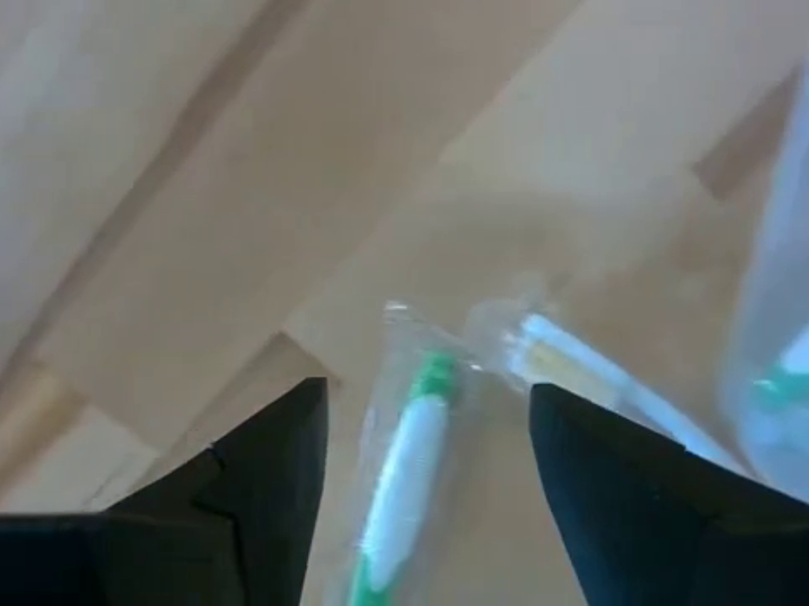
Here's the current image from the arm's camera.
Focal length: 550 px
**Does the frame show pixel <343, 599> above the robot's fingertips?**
No

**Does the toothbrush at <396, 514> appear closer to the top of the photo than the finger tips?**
No

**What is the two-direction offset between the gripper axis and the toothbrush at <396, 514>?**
Left by 6 millimetres, down by 48 millimetres

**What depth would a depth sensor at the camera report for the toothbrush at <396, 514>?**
148 millimetres

